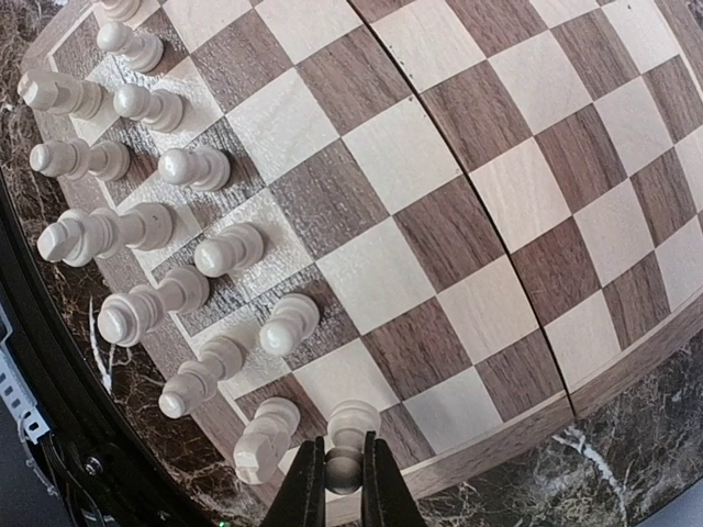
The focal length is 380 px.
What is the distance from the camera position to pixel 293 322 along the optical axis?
0.111 metres

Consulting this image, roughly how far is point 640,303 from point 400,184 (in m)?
0.107

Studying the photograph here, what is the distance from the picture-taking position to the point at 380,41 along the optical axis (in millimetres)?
111

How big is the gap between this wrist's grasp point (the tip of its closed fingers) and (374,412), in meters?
0.020

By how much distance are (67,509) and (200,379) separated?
10.16 inches

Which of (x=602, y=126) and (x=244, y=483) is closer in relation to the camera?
(x=602, y=126)

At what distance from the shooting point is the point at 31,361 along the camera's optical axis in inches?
7.36

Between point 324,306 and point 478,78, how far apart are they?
3.72 inches

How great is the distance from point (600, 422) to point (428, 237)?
0.143 m

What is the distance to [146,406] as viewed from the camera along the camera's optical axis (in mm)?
179

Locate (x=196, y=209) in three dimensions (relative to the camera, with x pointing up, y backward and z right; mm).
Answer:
(20, -129, -53)

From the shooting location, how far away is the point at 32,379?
190mm

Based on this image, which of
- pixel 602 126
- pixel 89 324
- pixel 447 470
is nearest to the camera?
pixel 602 126

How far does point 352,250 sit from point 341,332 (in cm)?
2.9

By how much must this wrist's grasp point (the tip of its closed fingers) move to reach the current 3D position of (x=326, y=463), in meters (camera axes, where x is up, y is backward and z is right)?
(0.005, 0.013, -0.004)

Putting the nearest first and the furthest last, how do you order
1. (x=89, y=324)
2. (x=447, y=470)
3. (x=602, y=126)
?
(x=602, y=126), (x=447, y=470), (x=89, y=324)

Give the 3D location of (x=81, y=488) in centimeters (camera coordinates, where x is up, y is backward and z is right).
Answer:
(-16.8, -20.2, -19.6)

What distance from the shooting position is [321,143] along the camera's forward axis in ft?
0.393

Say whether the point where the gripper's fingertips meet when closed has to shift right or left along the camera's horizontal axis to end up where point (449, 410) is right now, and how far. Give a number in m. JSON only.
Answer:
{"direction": "right", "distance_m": 0.041}

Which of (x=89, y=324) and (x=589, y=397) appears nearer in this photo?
(x=589, y=397)

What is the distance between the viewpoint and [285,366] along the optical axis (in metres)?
0.136

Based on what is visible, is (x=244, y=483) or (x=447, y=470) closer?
(x=447, y=470)

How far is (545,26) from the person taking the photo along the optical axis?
0.337ft

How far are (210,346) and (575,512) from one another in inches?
8.95

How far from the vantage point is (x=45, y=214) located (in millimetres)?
166

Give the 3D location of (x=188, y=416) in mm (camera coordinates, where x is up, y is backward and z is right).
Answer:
(-80, -176, -81)

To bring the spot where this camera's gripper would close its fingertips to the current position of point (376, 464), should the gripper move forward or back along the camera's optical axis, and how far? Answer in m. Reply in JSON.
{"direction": "back", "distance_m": 0.017}
